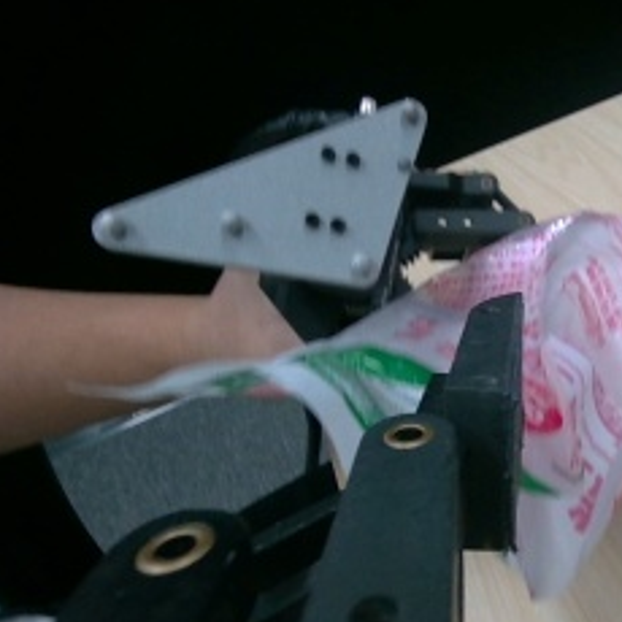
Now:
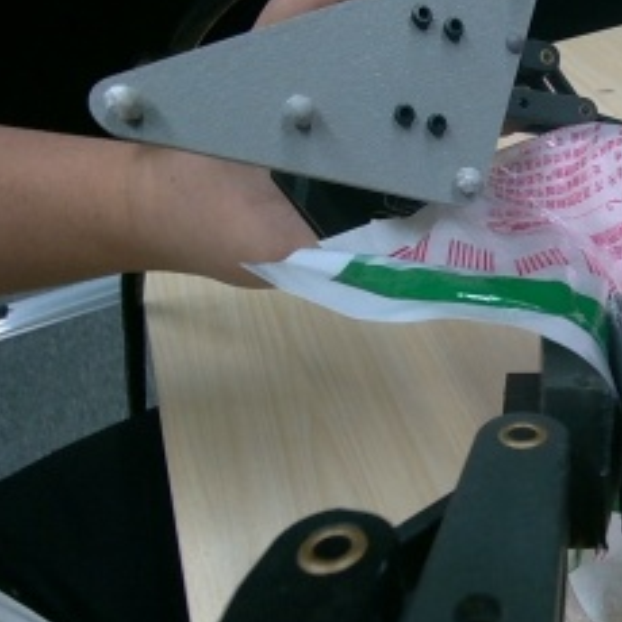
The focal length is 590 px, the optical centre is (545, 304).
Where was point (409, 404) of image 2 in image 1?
hidden
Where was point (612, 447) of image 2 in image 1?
on the gripper
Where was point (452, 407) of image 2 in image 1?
hidden
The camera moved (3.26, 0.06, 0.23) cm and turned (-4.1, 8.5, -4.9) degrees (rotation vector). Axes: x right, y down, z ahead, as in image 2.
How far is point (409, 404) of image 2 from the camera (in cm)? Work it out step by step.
Same point in image 1: hidden, so can't triangulate
Depth ≈ 29.9 cm
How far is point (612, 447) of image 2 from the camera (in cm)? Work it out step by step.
Same point in image 1: it moves with the camera, so can't triangulate
Depth ≈ 8.2 cm
